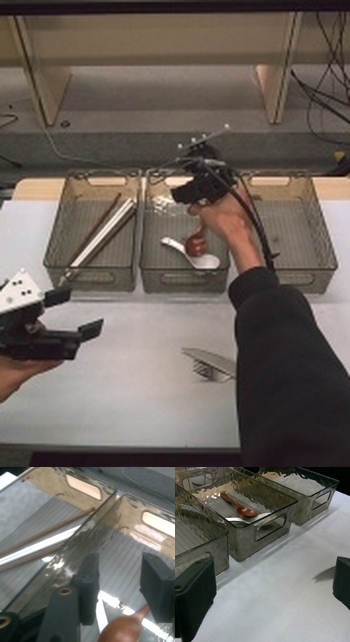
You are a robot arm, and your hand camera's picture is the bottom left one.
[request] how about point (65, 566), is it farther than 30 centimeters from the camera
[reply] No.
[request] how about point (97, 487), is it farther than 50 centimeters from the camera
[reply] No.
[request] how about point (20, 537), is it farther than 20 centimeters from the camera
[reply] Yes.
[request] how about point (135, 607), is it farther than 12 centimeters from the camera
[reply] Yes.
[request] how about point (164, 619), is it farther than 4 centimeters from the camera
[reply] Yes.
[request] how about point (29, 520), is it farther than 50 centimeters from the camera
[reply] No.
